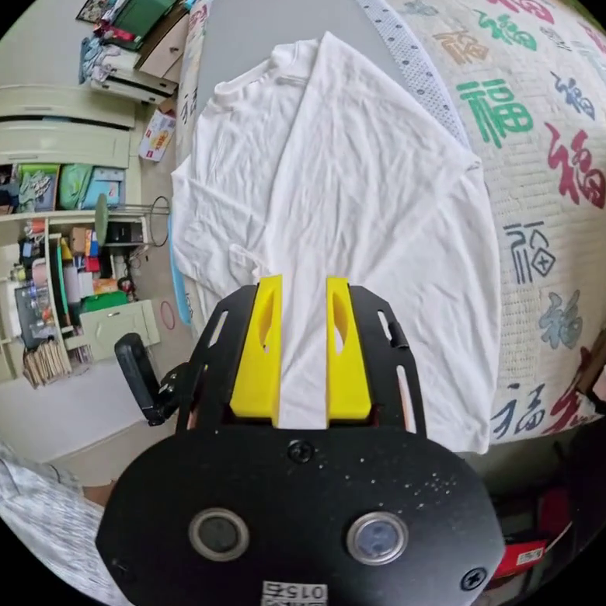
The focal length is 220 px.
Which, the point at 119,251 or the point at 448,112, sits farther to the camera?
the point at 119,251

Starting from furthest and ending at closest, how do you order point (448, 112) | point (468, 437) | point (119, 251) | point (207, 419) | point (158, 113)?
point (119, 251)
point (158, 113)
point (468, 437)
point (448, 112)
point (207, 419)

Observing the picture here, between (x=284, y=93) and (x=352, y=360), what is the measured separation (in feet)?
1.501

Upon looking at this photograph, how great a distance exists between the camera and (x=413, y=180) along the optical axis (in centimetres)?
22.8

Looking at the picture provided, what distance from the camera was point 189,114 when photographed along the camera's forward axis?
0.463 meters

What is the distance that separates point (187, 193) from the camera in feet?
1.440

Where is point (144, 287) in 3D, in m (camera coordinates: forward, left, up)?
(1.987, 1.688, 0.135)

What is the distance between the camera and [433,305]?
0.846 ft

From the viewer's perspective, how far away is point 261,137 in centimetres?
33.3

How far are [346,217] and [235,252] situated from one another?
0.722 feet

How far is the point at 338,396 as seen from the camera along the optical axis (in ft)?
0.214

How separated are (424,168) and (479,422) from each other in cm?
38.0

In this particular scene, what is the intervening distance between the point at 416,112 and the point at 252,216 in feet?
1.027

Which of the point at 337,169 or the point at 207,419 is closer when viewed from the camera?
the point at 207,419

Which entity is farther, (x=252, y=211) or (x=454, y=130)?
(x=252, y=211)

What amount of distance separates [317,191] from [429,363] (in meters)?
0.298

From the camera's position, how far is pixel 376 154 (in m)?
0.246

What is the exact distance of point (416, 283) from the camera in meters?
0.263

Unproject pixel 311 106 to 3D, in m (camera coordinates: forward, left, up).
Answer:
(0.270, -0.014, 0.319)

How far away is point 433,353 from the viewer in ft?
0.876

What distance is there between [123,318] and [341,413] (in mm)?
2382

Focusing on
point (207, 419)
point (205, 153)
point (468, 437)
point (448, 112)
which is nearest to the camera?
point (207, 419)

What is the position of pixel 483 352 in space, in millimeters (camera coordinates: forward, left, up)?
(236, -246, -72)
